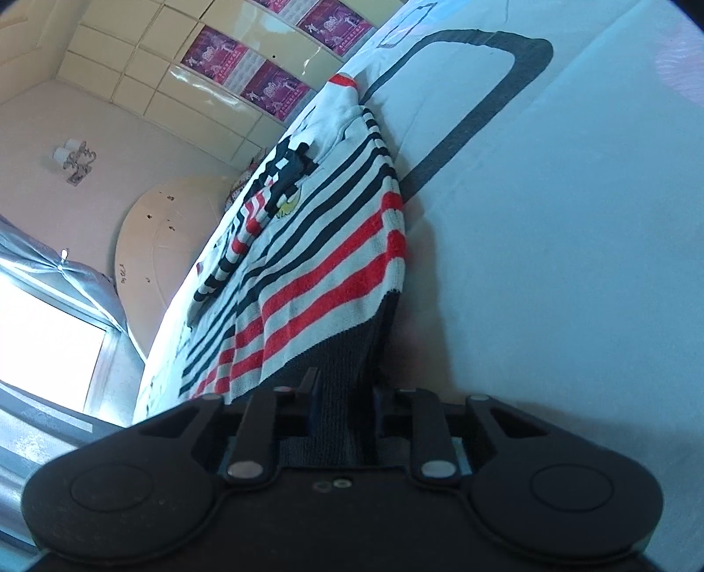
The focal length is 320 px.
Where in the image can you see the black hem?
(343, 369)

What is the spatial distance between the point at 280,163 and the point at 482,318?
0.428 meters

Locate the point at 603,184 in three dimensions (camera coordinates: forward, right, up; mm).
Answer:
(101, 111, 49)

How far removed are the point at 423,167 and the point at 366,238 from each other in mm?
64

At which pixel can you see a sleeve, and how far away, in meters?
(263, 193), 0.454 meters

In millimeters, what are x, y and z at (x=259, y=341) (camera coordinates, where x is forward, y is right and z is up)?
(294, -78, -39)

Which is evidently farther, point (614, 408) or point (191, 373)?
point (191, 373)

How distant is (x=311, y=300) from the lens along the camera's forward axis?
0.797 ft

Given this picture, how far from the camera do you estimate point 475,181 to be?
0.539ft

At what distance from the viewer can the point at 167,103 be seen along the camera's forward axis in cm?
215.3

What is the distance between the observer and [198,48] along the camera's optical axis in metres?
1.873

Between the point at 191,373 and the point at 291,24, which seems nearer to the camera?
the point at 191,373

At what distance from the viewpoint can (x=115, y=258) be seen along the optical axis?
4.554 ft

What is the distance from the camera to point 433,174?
19.6 centimetres

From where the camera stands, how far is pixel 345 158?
0.987 ft

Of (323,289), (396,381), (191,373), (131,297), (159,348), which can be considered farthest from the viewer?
(131,297)

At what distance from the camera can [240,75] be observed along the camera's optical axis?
2.134 meters

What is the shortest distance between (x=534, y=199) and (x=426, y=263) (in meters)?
0.067

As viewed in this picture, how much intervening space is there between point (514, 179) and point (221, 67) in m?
2.856
